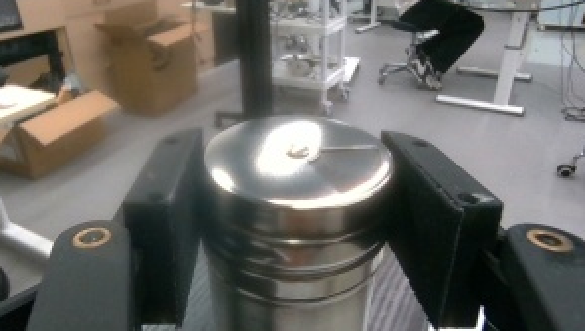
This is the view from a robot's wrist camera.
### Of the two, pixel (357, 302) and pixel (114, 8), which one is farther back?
That's pixel (114, 8).

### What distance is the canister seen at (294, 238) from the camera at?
Looks like 7 centimetres.

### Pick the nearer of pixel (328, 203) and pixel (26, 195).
Pixel (328, 203), by the look of it.

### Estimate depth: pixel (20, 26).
Approximately 135 centimetres.

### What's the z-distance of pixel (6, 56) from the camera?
The depth is 206 centimetres.

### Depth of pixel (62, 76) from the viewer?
228 centimetres or so.

